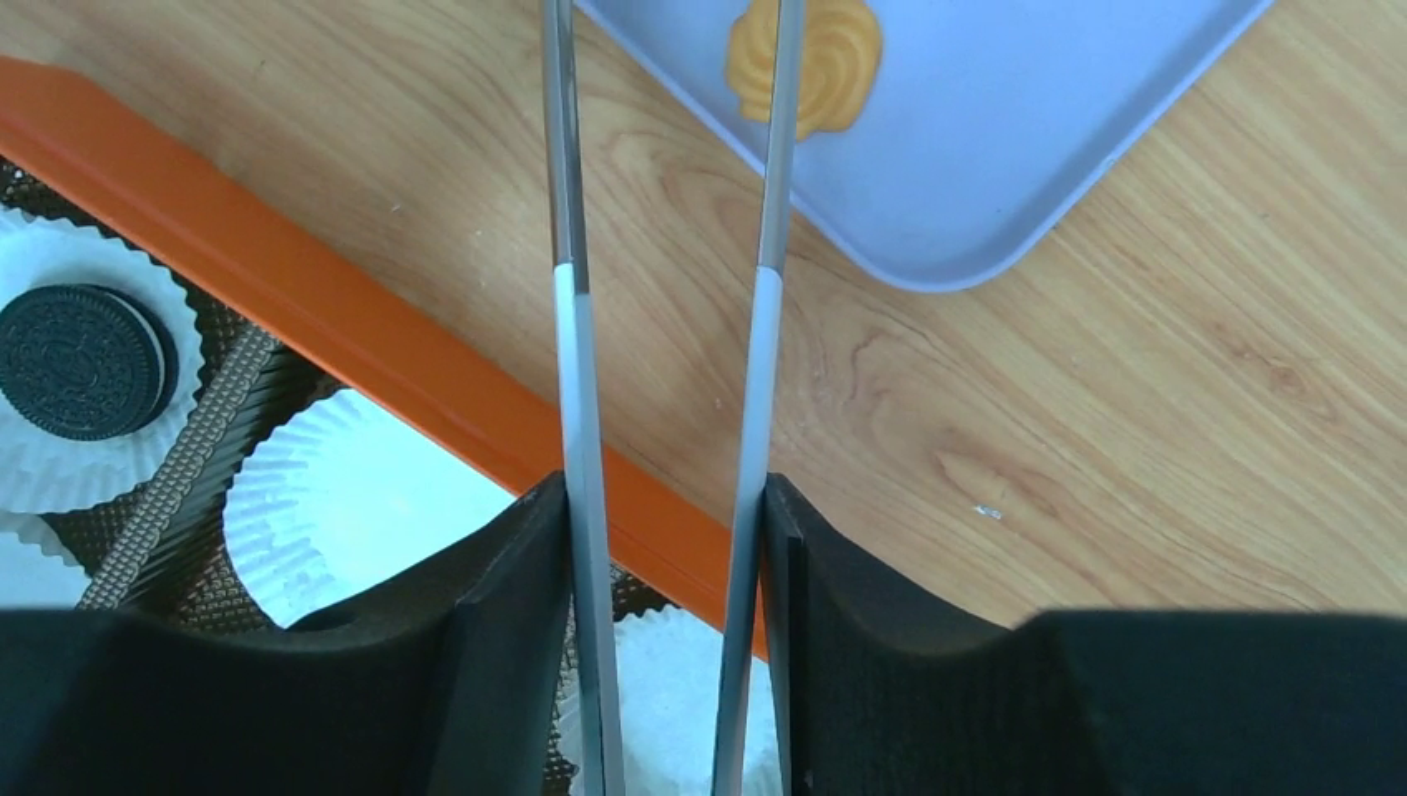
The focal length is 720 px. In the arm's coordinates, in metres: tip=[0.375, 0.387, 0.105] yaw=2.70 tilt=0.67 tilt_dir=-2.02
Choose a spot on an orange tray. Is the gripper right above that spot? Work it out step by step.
Orange tray: pixel (75, 136)
Where the gripper would land: (678, 407)
Gap right in the picture ≈ -0.142 m
Gap up in the picture ≈ 0.076 m
Picture right, in the arm's axes = (cos(yaw), sin(yaw)) = (cos(2.70), sin(2.70)) = (-0.904, 0.427)
Picture up, in the arm's axes = (-sin(yaw), cos(yaw)) = (-0.427, -0.904)
Move = gap right × picture right + gap up × picture up = -0.142 × (-0.904, 0.427) + 0.076 × (-0.427, -0.904) = (0.096, -0.129) m
Target = tip + move = (0.375, 0.387) + (0.096, -0.129) = (0.471, 0.258) m
Length of the move = √(0.096² + (-0.129)²) = 0.161 m
Lined up (within 0.02 m)? 0.161 ≥ 0.02, so no
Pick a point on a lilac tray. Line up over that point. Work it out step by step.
Lilac tray: pixel (1022, 83)
Where the gripper would land: (678, 407)
Gap right in the picture ≈ 0.097 m
Gap up in the picture ≈ 0.094 m
Picture right, in the arm's axes = (cos(yaw), sin(yaw)) = (cos(2.70), sin(2.70)) = (-0.904, 0.427)
Picture up, in the arm's axes = (-sin(yaw), cos(yaw)) = (-0.427, -0.904)
Move = gap right × picture right + gap up × picture up = 0.097 × (-0.904, 0.427) + 0.094 × (-0.427, -0.904) = (-0.128, -0.044) m
Target = tip + move = (0.375, 0.387) + (-0.128, -0.044) = (0.247, 0.343) m
Length of the move = √((-0.128)² + (-0.044)²) = 0.135 m
Lined up before the move (within 0.02 m)? 0.135 ≥ 0.02, so no
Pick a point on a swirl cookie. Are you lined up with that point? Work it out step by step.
Swirl cookie: pixel (842, 42)
Where the gripper would land: (678, 407)
Gap right in the picture ≈ 0.044 m
Gap up in the picture ≈ 0.103 m
Picture right, in the arm's axes = (cos(yaw), sin(yaw)) = (cos(2.70), sin(2.70)) = (-0.904, 0.427)
Picture up, in the arm's axes = (-sin(yaw), cos(yaw)) = (-0.427, -0.904)
Move = gap right × picture right + gap up × picture up = 0.044 × (-0.904, 0.427) + 0.103 × (-0.427, -0.904) = (-0.084, -0.074) m
Target = tip + move = (0.375, 0.387) + (-0.084, -0.074) = (0.291, 0.313) m
Length of the move = √((-0.084)² + (-0.074)²) = 0.112 m
Lined up (within 0.02 m)? 0.112 ≥ 0.02, so no
